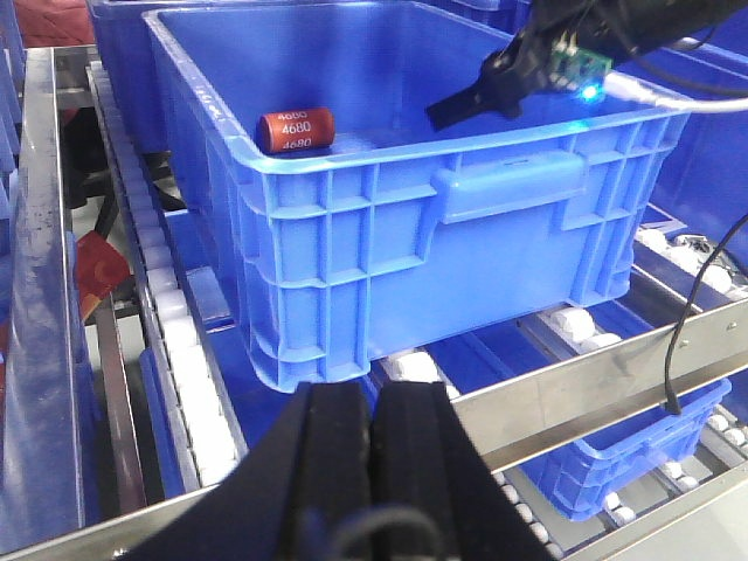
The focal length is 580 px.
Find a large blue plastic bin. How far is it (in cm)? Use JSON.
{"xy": [514, 193], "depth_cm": 35.5}
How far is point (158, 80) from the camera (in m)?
0.590
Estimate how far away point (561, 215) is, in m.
0.403
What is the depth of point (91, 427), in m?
0.368
